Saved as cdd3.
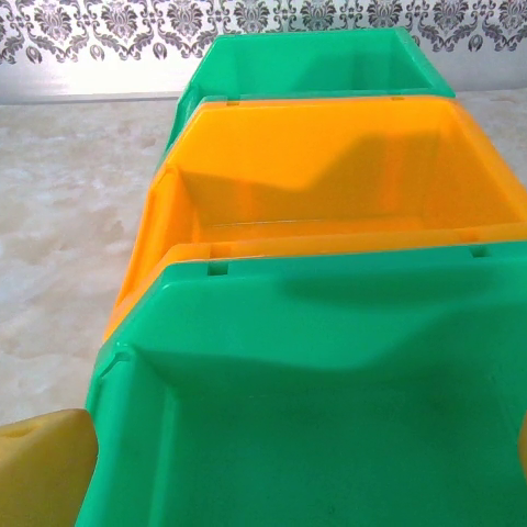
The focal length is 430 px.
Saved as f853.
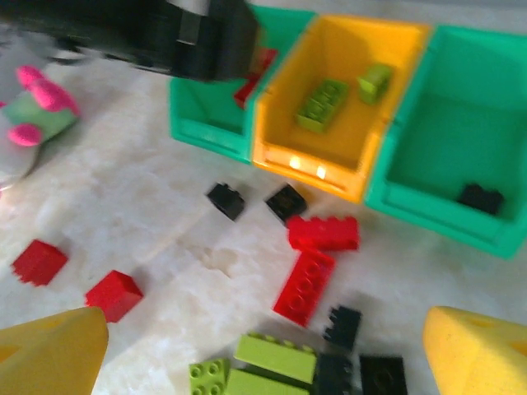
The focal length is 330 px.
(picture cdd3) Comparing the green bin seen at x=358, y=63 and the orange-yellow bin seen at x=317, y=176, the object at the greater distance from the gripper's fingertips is the green bin.
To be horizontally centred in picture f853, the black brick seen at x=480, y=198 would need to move left.
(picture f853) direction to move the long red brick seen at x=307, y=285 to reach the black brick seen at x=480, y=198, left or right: right
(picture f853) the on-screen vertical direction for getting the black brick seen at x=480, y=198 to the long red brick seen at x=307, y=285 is down
